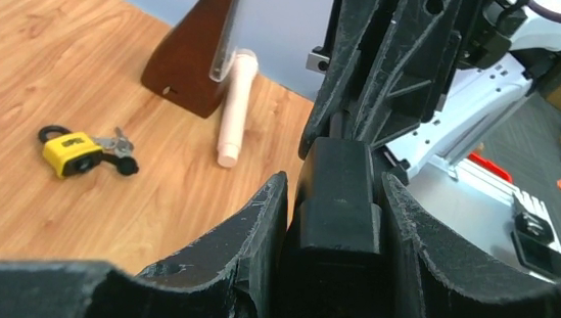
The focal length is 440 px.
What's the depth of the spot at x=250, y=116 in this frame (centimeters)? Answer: Estimated at 69.9 centimeters.
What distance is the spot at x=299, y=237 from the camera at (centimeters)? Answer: Estimated at 9.1 centimeters.
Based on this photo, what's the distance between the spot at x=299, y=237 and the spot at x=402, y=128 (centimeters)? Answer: ~13.5 centimeters
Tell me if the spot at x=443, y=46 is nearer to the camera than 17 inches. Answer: yep
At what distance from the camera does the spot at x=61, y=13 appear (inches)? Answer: Maybe 25.7 inches.
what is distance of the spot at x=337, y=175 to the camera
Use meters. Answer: Roughly 0.119 meters.
